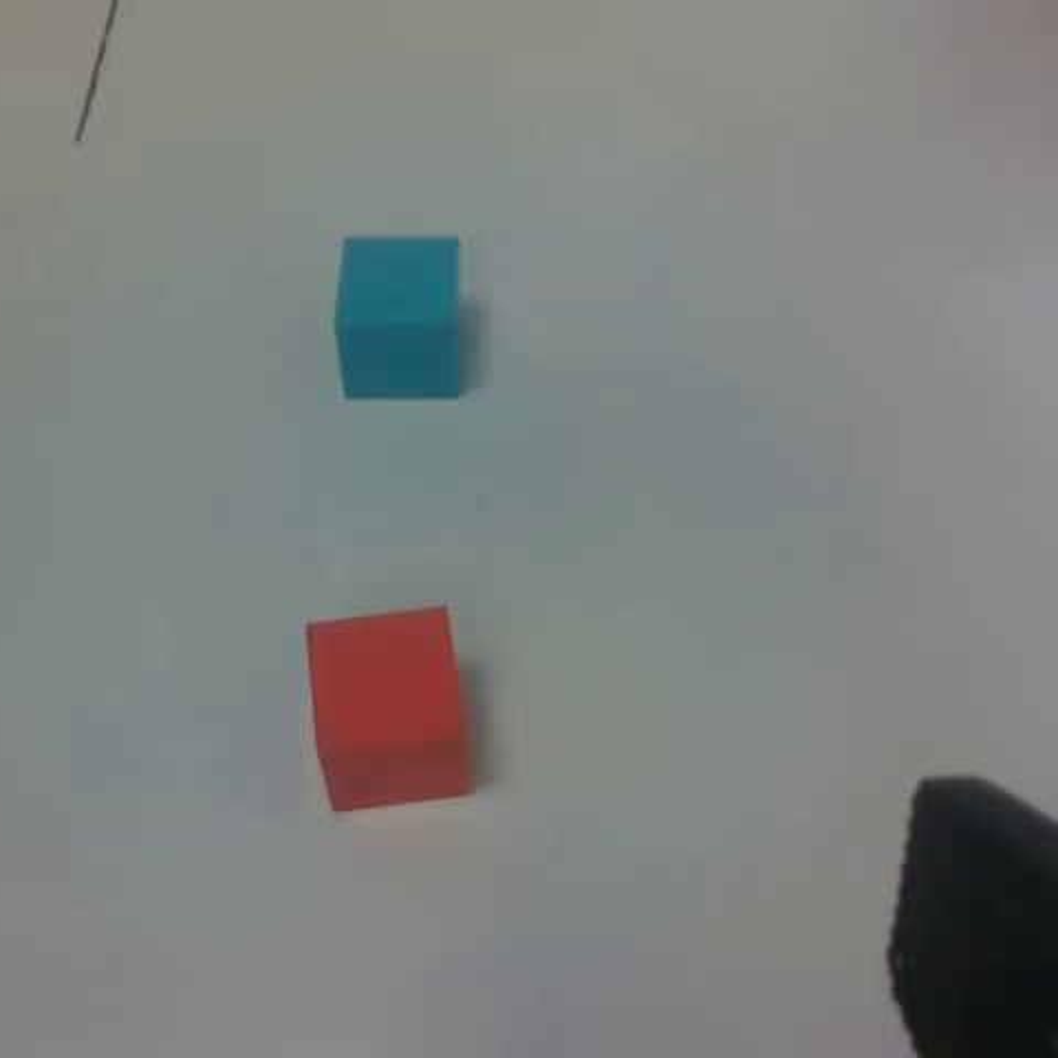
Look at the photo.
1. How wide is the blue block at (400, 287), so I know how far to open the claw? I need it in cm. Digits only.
4.1
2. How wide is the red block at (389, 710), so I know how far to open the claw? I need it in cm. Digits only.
3.9
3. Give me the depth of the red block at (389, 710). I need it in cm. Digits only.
35.6
